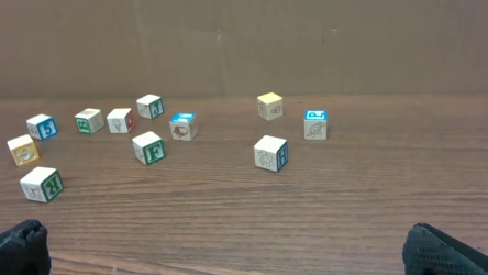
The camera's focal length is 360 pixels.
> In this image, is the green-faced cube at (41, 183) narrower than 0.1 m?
Yes.
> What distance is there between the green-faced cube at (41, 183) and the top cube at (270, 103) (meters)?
0.317 m.
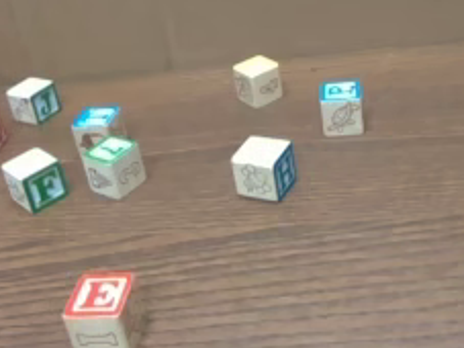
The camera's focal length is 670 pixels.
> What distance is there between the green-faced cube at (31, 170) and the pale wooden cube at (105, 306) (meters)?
0.158 m.
